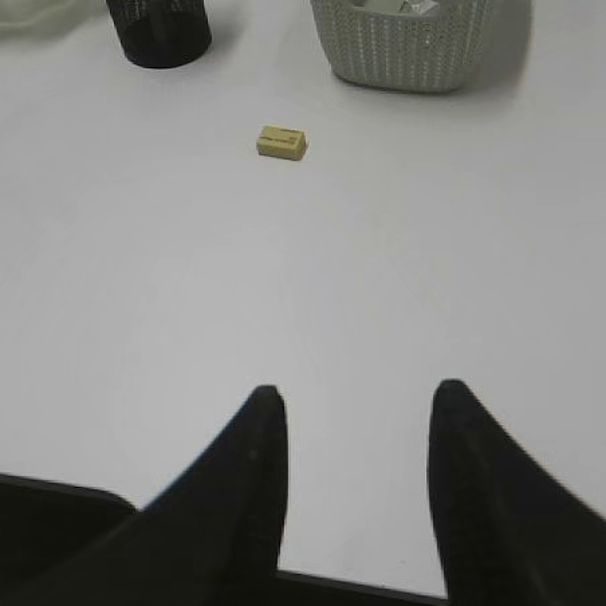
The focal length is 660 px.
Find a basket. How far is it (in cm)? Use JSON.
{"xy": [405, 47], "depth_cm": 49.1}
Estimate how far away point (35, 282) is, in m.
0.425
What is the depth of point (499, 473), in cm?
8.7
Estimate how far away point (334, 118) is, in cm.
51.7
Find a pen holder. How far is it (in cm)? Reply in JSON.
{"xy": [158, 31], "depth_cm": 53.8}
